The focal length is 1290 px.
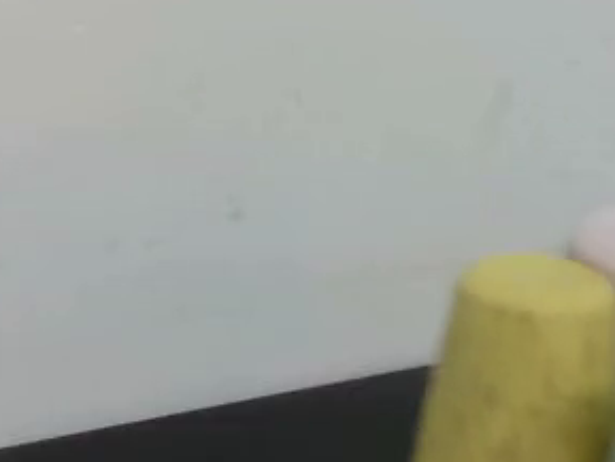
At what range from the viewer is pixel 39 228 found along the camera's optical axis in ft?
2.035

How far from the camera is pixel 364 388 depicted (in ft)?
2.294

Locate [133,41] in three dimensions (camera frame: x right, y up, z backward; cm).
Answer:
(-8.1, 8.8, -59.8)

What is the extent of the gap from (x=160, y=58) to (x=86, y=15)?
4.1 cm

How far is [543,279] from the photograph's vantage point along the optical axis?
47.6cm

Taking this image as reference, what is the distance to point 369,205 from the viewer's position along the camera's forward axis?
679 mm

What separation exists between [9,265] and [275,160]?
0.138 meters

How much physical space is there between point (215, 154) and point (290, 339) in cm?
11.8

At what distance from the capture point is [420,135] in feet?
2.204

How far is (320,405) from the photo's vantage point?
2.229ft

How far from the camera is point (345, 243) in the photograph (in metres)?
0.684

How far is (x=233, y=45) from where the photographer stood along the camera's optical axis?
24.24 inches

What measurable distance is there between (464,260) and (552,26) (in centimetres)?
13.7

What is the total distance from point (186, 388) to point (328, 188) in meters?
0.129

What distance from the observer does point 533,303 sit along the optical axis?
459 mm

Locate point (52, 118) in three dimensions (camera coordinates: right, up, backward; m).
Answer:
(-0.118, 0.052, -0.600)

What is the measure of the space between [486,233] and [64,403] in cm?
24.2

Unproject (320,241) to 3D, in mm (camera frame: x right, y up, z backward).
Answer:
(7, -6, -678)
